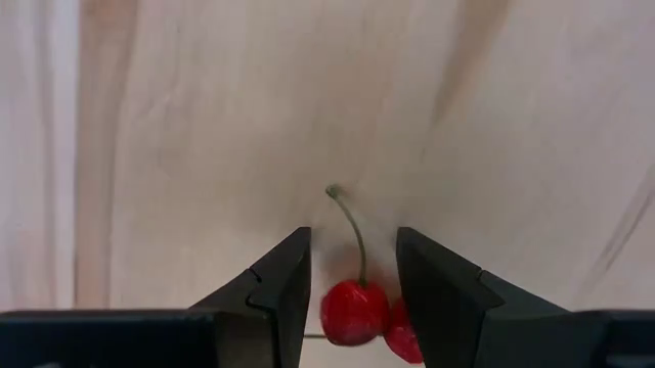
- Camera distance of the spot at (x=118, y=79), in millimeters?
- Maybe 97 mm.
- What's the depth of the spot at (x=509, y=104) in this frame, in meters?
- It's about 0.099 m away.
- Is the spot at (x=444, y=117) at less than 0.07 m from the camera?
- No.
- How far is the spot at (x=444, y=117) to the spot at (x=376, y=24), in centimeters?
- Straight line: 3.4 cm.
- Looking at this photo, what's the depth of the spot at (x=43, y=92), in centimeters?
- 9.8 cm from the camera.
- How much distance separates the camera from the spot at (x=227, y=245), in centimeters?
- Maybe 11.4 cm.
